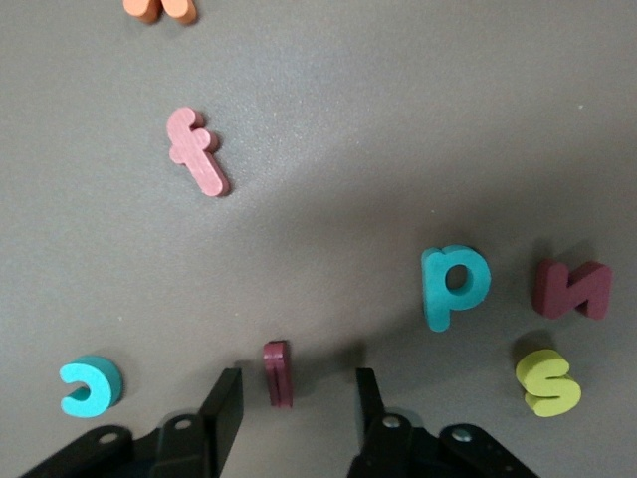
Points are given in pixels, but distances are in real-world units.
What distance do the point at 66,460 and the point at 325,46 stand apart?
0.148 metres

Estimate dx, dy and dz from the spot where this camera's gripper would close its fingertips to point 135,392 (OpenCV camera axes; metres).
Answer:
(-0.069, 0.002, 0.000)

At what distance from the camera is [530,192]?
5.64 inches

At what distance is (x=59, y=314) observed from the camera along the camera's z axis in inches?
6.28

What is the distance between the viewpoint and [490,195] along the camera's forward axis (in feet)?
0.473

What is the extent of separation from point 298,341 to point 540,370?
9.6cm

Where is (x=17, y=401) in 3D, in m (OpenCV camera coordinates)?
(-0.133, 0.069, 0.167)

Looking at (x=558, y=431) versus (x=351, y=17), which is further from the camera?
(x=558, y=431)

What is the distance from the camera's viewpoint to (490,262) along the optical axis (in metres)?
0.148

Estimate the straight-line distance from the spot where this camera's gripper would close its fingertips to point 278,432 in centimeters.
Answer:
2.1

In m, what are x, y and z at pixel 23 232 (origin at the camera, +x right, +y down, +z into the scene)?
(-0.120, -0.004, 0.154)

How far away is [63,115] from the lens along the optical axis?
146mm

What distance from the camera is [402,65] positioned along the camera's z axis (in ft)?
0.452

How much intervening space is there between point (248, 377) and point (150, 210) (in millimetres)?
79

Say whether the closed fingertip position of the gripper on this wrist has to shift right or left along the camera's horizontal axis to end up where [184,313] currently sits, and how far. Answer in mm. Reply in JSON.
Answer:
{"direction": "left", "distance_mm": 46}

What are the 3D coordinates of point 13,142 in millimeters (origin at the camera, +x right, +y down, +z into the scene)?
(-120, -39, 149)

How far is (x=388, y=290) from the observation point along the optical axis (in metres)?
0.152

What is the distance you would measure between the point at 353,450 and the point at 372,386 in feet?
0.142

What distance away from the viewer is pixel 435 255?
0.142m

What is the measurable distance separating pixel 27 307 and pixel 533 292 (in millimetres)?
206

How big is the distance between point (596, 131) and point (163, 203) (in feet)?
0.537

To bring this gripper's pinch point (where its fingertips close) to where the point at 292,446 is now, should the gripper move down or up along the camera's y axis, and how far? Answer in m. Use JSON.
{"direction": "down", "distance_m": 0.025}

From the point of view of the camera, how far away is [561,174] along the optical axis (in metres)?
0.142

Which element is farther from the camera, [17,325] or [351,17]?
[17,325]

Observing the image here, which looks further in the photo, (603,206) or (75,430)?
(75,430)
